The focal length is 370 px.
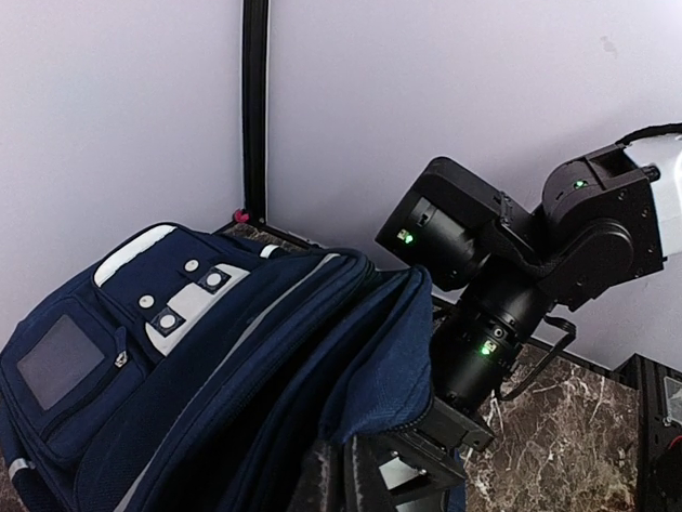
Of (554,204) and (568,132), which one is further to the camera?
(568,132)

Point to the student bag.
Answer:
(212, 375)

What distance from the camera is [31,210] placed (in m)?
0.330

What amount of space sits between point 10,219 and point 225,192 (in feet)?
1.258

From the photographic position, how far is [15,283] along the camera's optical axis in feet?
1.089

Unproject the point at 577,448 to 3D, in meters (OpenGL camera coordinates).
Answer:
(0.274, -0.221, -0.329)

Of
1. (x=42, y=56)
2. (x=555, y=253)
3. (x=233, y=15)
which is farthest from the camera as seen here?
(x=233, y=15)

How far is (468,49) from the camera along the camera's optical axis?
1.295 feet

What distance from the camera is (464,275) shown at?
0.712ft

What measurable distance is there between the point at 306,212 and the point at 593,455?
587 millimetres

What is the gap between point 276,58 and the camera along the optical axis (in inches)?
21.35

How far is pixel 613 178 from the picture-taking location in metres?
0.163

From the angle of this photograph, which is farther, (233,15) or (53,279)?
(233,15)

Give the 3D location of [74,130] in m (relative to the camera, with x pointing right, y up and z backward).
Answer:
(-0.316, 0.150, -0.345)

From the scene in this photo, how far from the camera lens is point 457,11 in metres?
0.375

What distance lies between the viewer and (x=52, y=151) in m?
0.329

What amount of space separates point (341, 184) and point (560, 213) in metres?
0.447

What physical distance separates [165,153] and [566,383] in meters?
0.644
